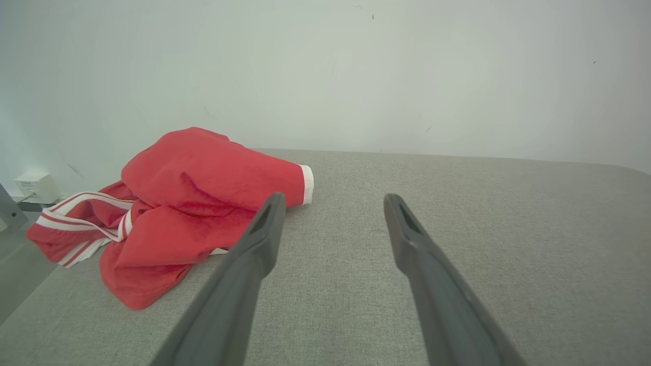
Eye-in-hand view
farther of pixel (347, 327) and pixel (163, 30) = Pixel (163, 30).
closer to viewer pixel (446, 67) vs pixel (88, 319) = Pixel (88, 319).
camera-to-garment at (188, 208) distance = 0.26 meters.
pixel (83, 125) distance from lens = 0.64 meters.
